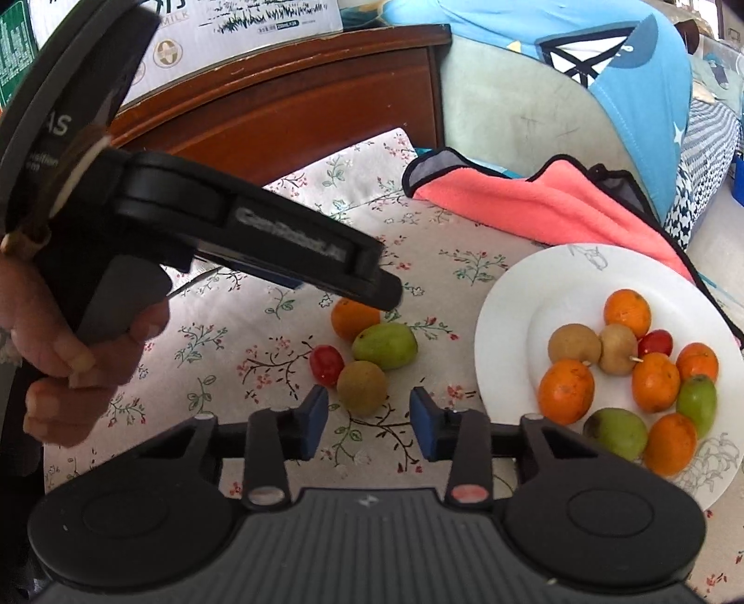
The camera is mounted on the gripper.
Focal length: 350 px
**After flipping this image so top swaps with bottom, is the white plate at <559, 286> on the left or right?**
Right.

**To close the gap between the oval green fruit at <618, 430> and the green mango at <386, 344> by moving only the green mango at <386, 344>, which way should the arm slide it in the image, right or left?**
Right.

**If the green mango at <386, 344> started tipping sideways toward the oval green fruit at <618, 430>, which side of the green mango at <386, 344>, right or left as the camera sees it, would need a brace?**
Right.

